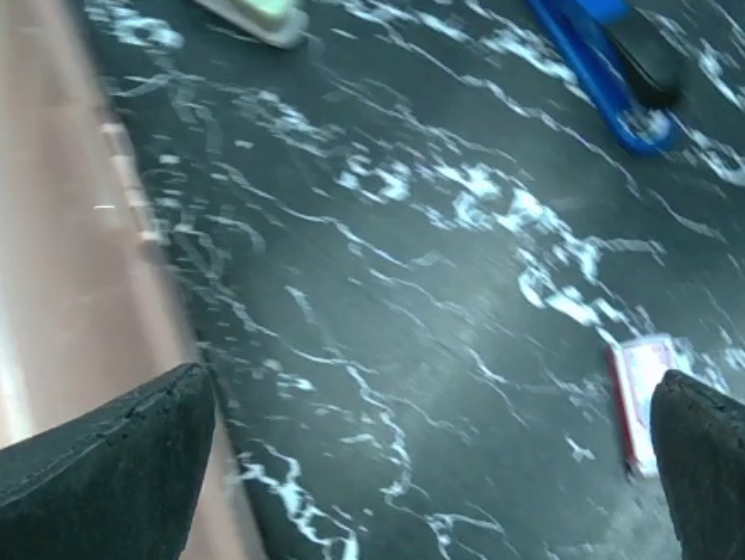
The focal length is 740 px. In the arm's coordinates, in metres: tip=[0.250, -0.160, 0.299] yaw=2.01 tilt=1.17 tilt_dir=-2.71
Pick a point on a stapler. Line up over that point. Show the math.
Stapler: at (621, 57)
Going straight down, the gripper lands at: (428, 465)
Offset right in the image ≈ 0.112 m
Offset up in the image ≈ 0.229 m
Image right, in the arm's axes = (cos(yaw), sin(yaw)) = (cos(2.01), sin(2.01)) = (-0.425, 0.905)
Image up, in the arm's axes = (-sin(yaw), cos(yaw)) = (-0.905, -0.425)
Move = offset right · image right + offset up · image up = 0.112 · (-0.425, 0.905) + 0.229 · (-0.905, -0.425) = (-0.255, 0.004) m
New position = tip + move = (0.250, -0.160) + (-0.255, 0.004) = (-0.005, -0.156) m
Distance to move = √((-0.255)² + 0.004²) = 0.255 m
Lined up before the move (within 0.02 m)? 0.255 ≥ 0.02, so no
